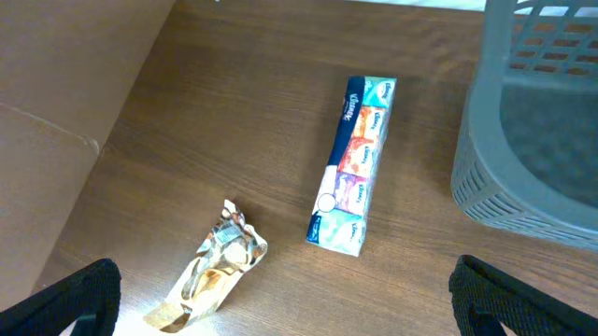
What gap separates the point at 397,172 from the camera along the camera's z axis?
474 mm

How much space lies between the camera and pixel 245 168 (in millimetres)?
536

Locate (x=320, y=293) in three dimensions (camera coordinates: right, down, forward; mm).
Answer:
(30, 184, 446)

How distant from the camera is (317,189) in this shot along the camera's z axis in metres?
0.50

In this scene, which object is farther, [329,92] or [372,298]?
[329,92]

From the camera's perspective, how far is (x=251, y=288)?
1.541ft

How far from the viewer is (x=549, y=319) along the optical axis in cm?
6.1

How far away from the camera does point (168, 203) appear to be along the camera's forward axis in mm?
550

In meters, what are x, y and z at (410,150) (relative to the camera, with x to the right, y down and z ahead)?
(0.176, -0.029, 0.480)

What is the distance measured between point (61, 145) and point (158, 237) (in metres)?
0.25

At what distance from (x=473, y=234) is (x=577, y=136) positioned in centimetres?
19.0

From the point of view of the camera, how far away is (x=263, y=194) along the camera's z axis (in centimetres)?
51.3

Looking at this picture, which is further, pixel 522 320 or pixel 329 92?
pixel 329 92

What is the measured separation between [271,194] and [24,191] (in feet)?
1.40

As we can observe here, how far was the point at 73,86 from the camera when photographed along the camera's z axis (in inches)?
21.64

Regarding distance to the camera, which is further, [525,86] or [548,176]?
[525,86]

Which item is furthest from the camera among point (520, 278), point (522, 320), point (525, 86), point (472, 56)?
point (472, 56)

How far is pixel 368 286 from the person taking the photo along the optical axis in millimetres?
434

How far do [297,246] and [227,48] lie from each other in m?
0.43

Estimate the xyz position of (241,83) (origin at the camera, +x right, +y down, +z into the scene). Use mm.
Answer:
(-114, -167, 594)

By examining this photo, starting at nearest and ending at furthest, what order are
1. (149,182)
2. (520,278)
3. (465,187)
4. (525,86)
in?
(465,187)
(520,278)
(525,86)
(149,182)

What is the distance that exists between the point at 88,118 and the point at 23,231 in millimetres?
228

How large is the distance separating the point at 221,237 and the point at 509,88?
48.5cm
